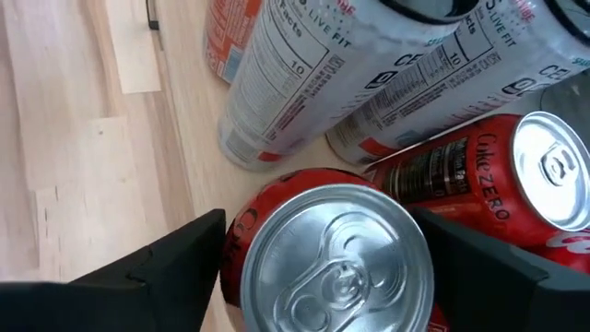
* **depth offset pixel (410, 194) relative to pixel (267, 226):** 0.090 m.
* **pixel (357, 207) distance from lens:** 0.084 m.
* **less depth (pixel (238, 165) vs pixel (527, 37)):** Pixel (527, 37).
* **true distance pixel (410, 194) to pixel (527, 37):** 0.091 m.
